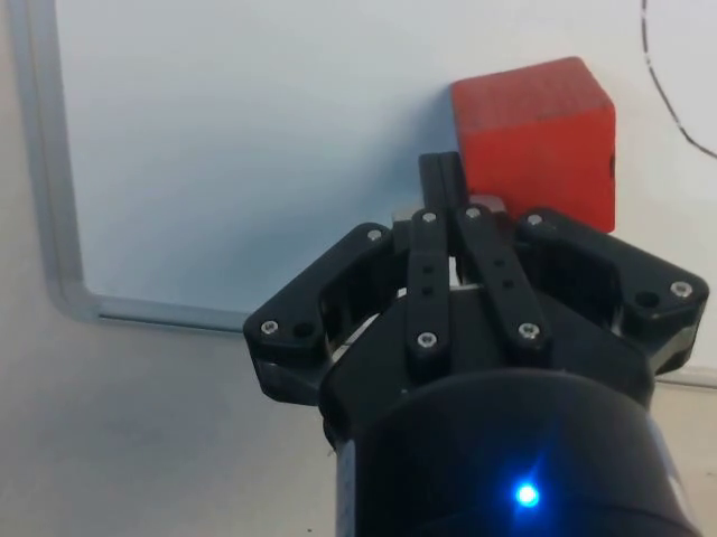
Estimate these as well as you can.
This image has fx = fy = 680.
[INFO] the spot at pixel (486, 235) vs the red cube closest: the spot at pixel (486, 235)
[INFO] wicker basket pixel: not visible
